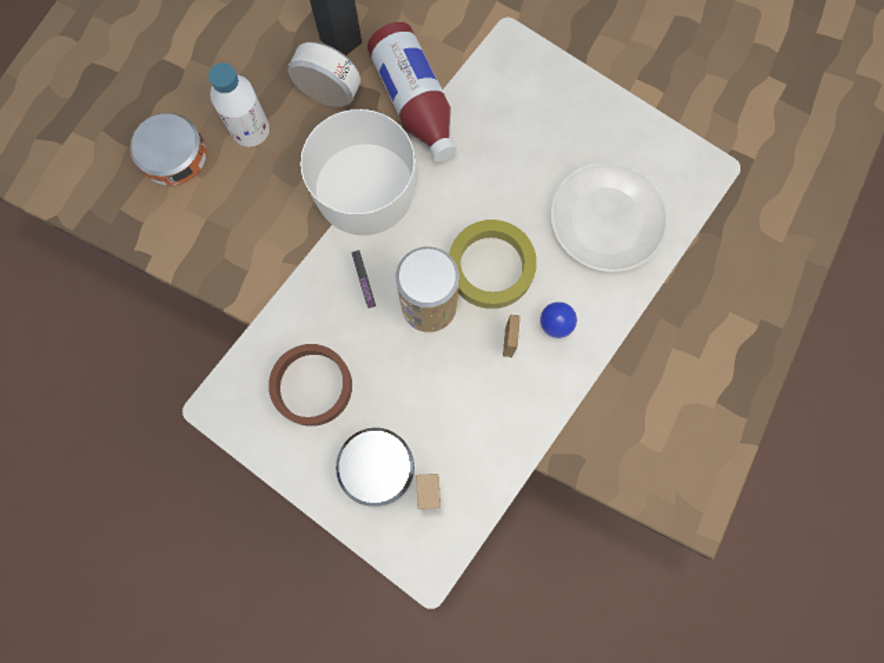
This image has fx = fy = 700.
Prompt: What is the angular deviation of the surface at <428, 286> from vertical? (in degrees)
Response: 90 degrees

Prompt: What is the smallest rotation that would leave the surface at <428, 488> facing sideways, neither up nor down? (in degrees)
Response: 90 degrees

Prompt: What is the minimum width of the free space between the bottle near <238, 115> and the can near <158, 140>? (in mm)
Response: 34 millimeters

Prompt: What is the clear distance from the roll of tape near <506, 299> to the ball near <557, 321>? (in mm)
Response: 30 millimeters

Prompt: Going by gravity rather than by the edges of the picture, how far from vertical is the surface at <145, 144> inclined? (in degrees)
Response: 90 degrees

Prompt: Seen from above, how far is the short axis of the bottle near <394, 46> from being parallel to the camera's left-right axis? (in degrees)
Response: 24 degrees

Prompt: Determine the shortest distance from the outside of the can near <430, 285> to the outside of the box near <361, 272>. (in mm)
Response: 30 millimeters

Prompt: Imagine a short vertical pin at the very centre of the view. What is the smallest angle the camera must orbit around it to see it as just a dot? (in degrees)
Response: 13 degrees

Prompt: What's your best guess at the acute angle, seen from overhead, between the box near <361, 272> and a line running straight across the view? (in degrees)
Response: 73 degrees

